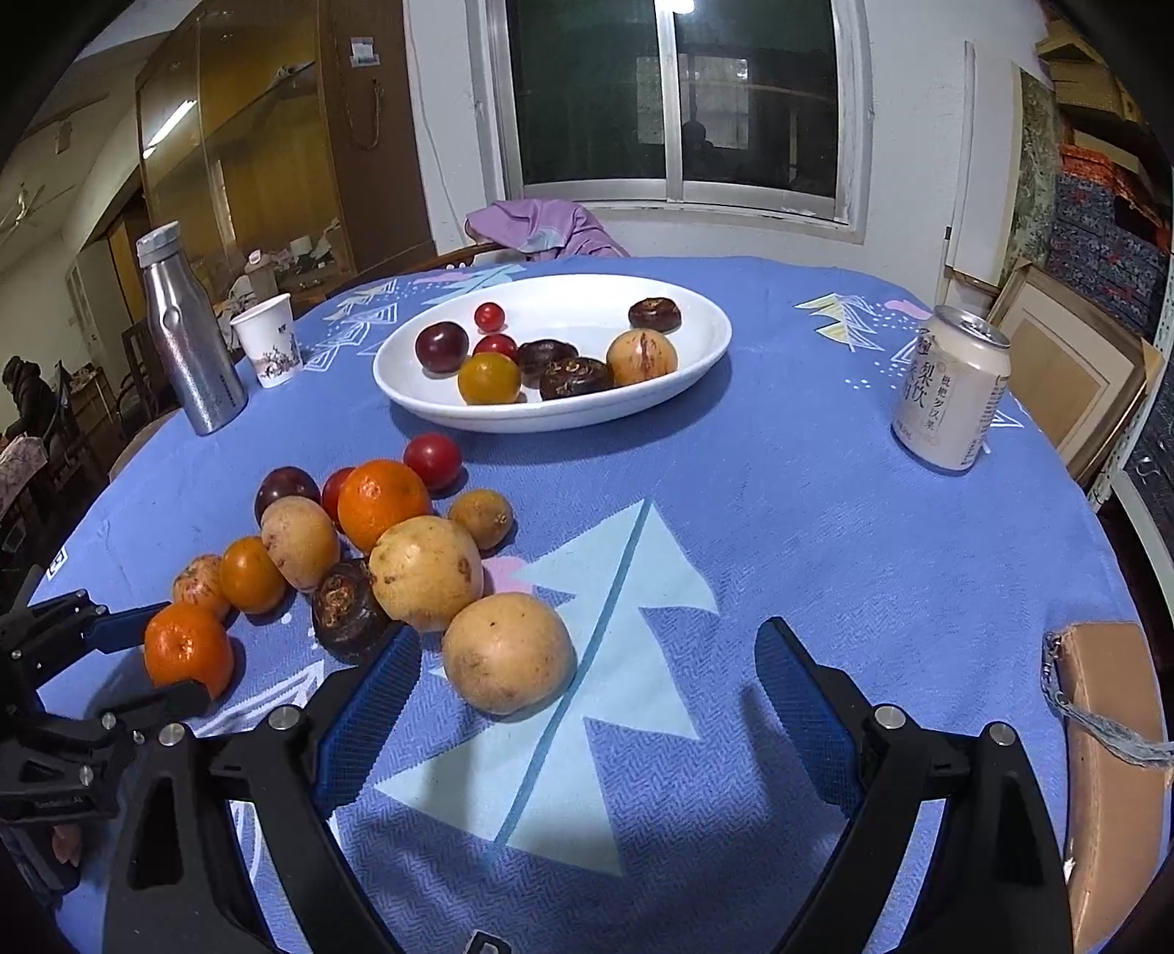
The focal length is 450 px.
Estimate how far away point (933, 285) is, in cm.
98.9
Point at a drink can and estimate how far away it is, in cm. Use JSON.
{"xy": [960, 369], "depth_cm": 17.7}
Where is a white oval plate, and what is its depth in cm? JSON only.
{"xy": [580, 310], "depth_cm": 38.7}
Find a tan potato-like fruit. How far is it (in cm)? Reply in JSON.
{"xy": [507, 650], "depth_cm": 13.4}
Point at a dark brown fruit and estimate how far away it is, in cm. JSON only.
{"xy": [577, 376], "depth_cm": 25.0}
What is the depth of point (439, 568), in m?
0.150
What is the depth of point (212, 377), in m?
0.309
